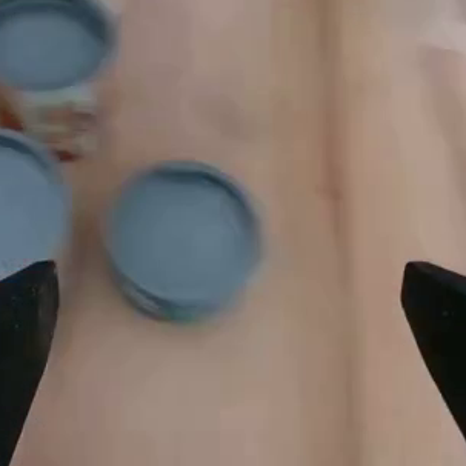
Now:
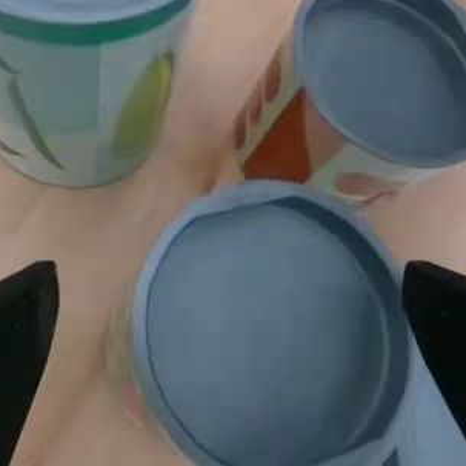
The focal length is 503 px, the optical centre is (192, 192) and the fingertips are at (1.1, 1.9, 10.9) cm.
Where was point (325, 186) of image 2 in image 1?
[35, 126]
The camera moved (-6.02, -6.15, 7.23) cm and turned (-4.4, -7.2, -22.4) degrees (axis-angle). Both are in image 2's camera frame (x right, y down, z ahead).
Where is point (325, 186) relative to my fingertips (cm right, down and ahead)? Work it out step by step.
Same point in image 1: (35, 126)
Lens distortion: small
Without the rotation = (35, 126) rotated by (4.4, 7.2, 22.4) degrees = (142, 47)
Parallax in x = 142 − 325 = -183 px
Pixels from centre = 142 − 192 = -50 px
Depth = (focal length × move right − pixels from centre × move ahead) / parallax = (503 × (-6.02) − (-50) × 7.23) / (-183) = (-3028.06 − (-361.5)) / (-183) = -2666.56 / (-183) = 14.6 cm
Right of the camera = (x − centre x) × depth / focal length = (325 − 192) × 14.6 / 503 = 3.9 cm
Down from the camera = (y − centre y) × depth / focal length = (186 − 192) × 14.6 / 503 = -0.2 cm
Offset = (right, down, depth) − fingertips = (3.9, -0.2, 14.6) − (1.1, 1.9, 10.9) = (2.8, -2.1, 3.7) cm
Between the fingers? no
